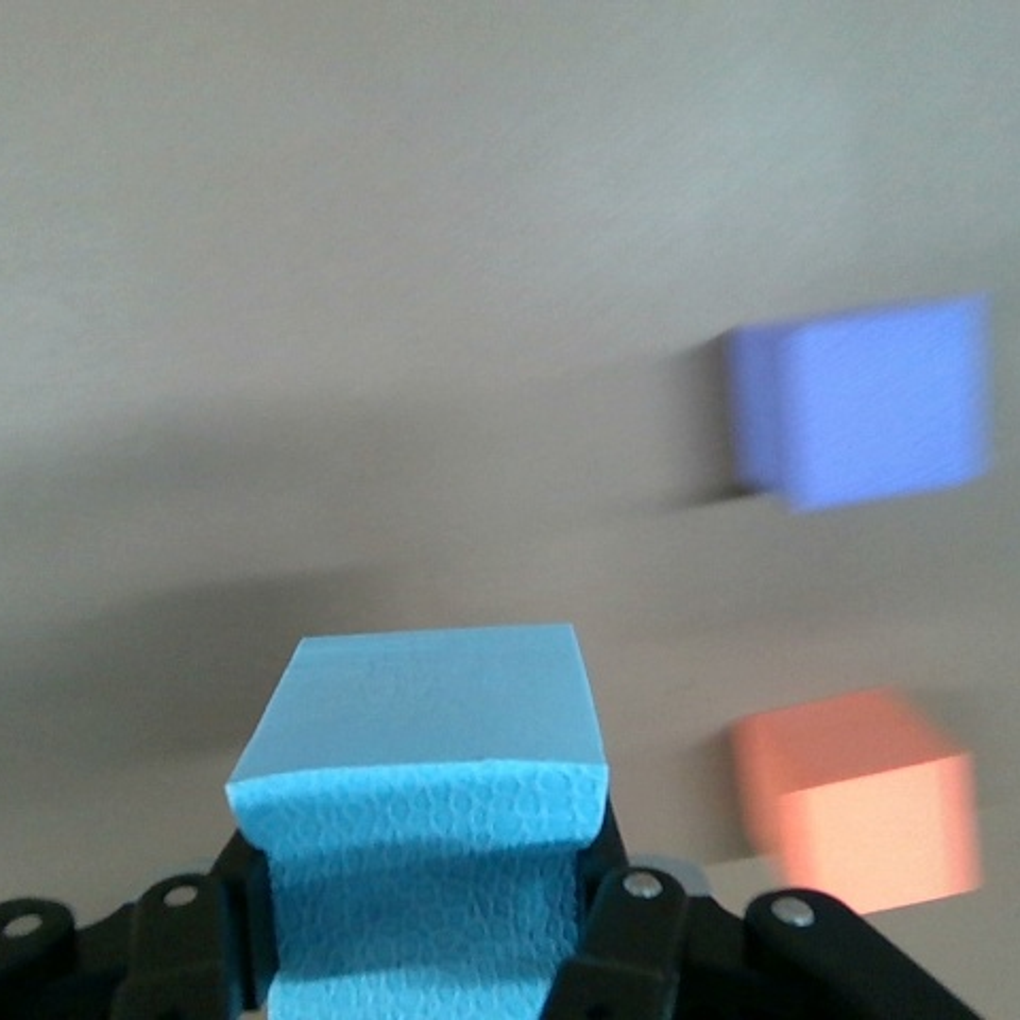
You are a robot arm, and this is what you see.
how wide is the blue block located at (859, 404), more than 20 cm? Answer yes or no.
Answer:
No
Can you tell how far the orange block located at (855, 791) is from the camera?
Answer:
11.9 in
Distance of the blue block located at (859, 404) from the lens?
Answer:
10.4 in
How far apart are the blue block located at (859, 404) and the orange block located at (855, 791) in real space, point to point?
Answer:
5.7 in
